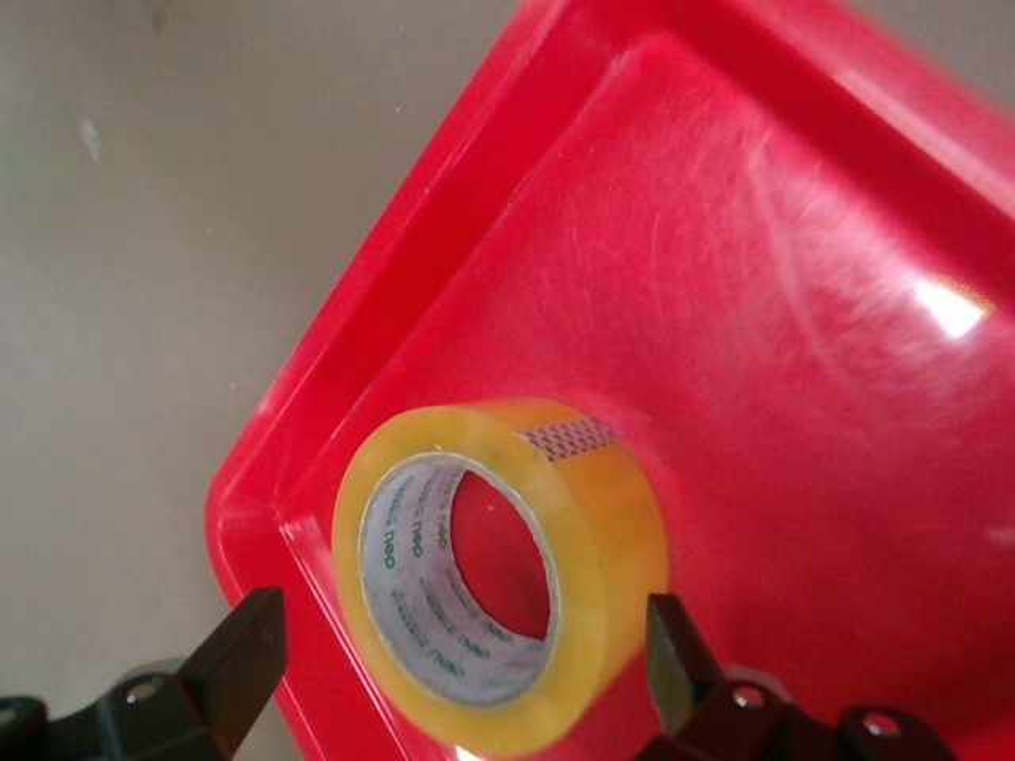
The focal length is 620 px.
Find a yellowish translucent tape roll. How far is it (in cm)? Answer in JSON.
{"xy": [492, 690], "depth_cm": 19.9}
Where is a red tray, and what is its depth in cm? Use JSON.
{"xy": [714, 225], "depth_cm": 19.3}
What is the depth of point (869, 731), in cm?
9.4
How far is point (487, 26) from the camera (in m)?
0.239
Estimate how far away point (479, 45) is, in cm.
24.2
